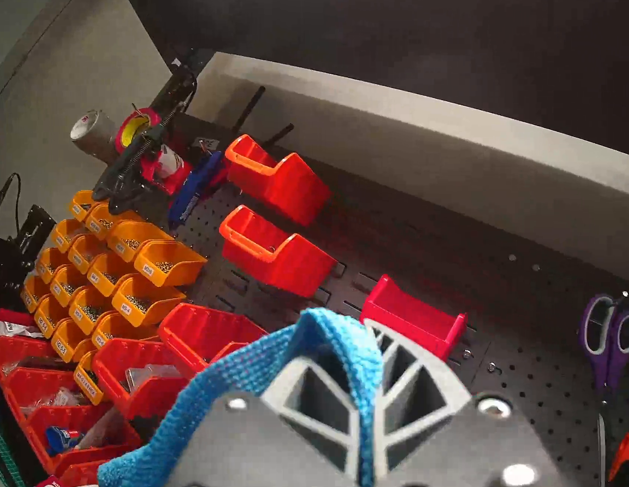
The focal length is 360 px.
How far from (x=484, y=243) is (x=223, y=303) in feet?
1.456

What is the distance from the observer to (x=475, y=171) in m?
0.653

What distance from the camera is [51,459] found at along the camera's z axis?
0.470 metres

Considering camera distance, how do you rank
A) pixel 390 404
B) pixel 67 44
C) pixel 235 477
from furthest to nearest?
pixel 67 44, pixel 390 404, pixel 235 477

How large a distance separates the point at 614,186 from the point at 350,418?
2.320 feet

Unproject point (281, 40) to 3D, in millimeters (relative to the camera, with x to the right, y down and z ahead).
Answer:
(-71, -397, 682)

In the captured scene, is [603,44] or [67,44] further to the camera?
[67,44]

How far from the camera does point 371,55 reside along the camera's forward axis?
1.910 ft

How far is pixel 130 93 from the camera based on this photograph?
1.227m

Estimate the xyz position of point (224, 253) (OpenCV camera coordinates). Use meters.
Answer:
(-0.123, 0.013, 0.498)

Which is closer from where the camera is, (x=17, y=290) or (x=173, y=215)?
(x=173, y=215)

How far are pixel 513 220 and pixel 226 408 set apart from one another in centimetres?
64.3

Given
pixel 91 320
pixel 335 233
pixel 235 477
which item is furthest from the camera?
pixel 91 320

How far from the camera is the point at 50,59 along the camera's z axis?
5.535 ft

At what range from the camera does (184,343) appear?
50.0 cm

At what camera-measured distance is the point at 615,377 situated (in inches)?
12.24

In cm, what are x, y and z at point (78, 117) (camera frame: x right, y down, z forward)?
(-91.1, -47.7, 133.7)

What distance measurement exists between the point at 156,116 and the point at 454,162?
24.20 inches

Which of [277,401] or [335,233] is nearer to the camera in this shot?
[277,401]

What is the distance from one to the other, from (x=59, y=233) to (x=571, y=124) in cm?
100.8

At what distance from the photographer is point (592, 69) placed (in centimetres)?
35.2

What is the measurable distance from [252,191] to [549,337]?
457mm

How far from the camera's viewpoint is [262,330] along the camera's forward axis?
586 mm
